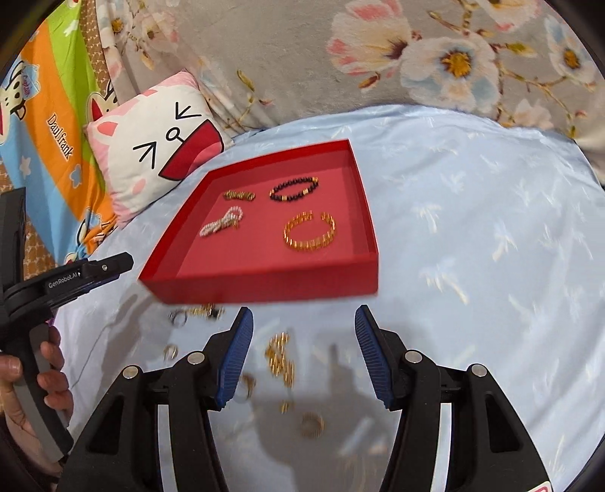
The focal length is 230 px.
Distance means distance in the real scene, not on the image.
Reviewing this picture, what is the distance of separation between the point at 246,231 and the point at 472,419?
0.966 feet

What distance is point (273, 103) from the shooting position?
19.40 inches

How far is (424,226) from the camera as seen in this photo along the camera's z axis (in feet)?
0.760

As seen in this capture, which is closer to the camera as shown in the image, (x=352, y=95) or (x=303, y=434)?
(x=303, y=434)

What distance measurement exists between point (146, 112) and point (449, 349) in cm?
70.5

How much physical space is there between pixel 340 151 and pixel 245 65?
356mm

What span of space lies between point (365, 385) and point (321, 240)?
15.1cm

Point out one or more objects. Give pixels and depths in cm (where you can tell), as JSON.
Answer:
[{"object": "white pearl bracelet", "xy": [222, 222]}, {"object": "red tray", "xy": [264, 279], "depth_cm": 18.4}, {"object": "cartoon cat pillow", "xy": [158, 152], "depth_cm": 43.4}, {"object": "black bead bracelet", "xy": [294, 189]}, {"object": "gold bangle", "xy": [310, 231]}, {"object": "grey floral blanket", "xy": [377, 56]}]

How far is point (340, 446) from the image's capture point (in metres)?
0.117

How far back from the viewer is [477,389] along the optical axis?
0.168 feet

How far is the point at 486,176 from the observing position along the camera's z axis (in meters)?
0.250

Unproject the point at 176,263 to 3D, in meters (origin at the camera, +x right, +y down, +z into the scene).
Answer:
(-0.166, 0.011, 0.274)

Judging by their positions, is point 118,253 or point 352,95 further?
point 352,95

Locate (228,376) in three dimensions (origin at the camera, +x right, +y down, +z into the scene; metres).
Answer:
(-0.027, 0.044, 0.074)

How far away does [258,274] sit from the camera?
0.585ft

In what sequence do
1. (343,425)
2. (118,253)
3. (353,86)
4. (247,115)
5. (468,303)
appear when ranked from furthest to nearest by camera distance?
1. (247,115)
2. (353,86)
3. (118,253)
4. (468,303)
5. (343,425)

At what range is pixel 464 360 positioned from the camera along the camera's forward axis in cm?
13.1

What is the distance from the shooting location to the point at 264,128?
564mm
